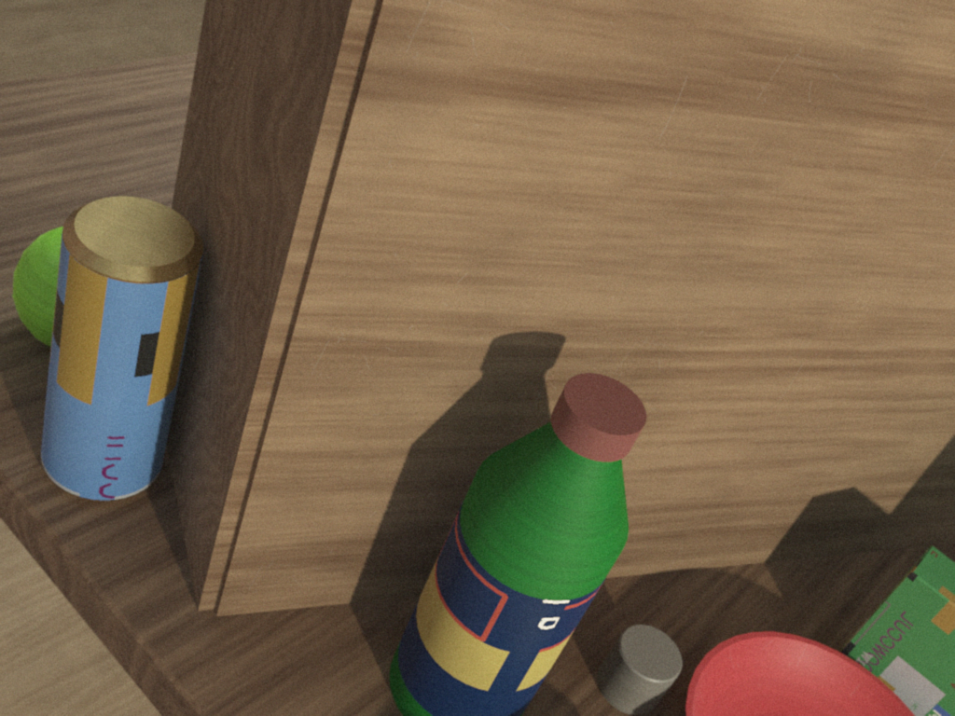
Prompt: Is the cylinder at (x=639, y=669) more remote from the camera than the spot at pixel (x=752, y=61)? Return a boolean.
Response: True

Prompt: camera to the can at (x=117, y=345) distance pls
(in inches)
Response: 17.2 inches.

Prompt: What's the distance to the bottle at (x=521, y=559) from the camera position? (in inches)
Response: 15.3 inches.

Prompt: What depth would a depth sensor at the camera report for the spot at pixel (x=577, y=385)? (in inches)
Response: 15.0 inches.

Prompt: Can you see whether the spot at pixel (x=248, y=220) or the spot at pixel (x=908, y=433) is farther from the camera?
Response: The spot at pixel (x=908, y=433).

